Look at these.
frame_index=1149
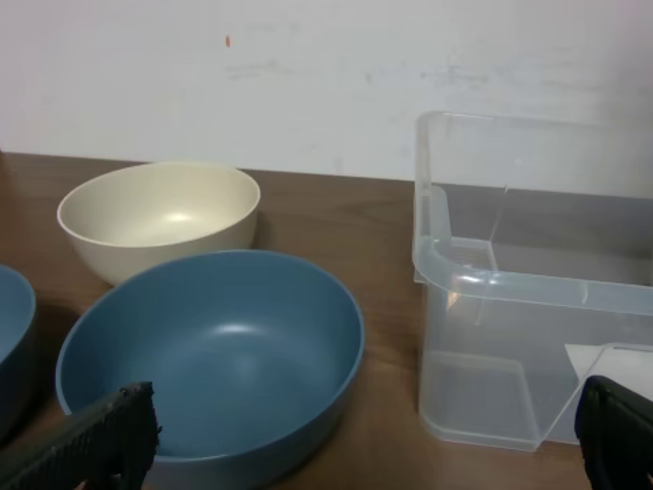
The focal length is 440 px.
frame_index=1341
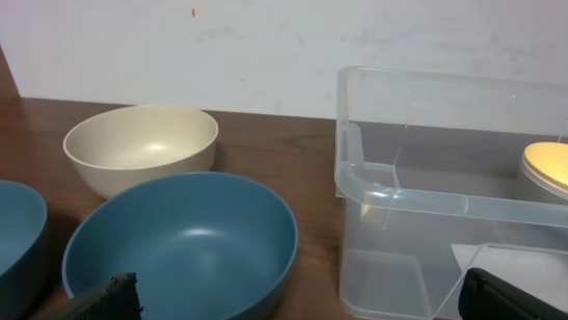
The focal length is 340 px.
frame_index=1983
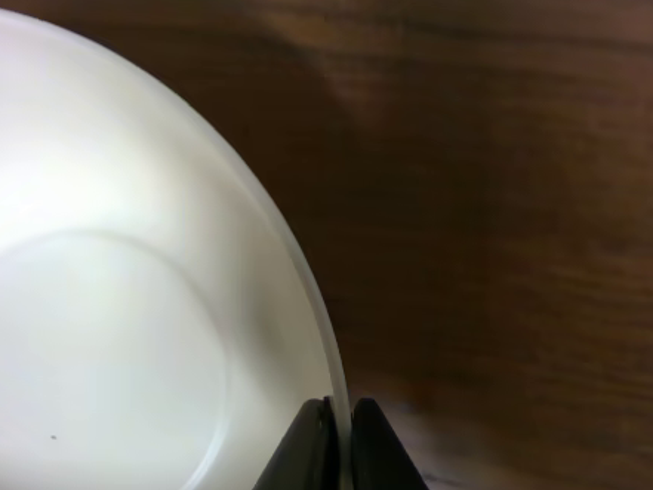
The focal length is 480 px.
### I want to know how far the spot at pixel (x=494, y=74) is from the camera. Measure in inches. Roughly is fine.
approx. 6 inches

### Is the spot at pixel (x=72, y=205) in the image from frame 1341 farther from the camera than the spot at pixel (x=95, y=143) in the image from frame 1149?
nope

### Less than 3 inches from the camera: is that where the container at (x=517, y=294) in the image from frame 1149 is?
nope

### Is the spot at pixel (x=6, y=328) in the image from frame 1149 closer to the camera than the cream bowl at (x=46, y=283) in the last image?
nope

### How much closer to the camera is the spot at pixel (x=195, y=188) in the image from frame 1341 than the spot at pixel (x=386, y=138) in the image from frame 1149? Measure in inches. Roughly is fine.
9 inches

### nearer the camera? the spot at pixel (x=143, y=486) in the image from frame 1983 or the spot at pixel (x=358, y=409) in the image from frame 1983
the spot at pixel (x=358, y=409) in the image from frame 1983

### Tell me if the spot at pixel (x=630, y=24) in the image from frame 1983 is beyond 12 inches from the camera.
nope

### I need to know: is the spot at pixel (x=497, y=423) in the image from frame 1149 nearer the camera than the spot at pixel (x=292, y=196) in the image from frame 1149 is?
yep

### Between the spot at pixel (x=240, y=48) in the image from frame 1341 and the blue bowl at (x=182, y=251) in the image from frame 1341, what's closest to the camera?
the blue bowl at (x=182, y=251) in the image from frame 1341

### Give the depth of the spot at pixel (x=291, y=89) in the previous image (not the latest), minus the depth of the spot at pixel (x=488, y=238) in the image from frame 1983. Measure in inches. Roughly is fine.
18 inches

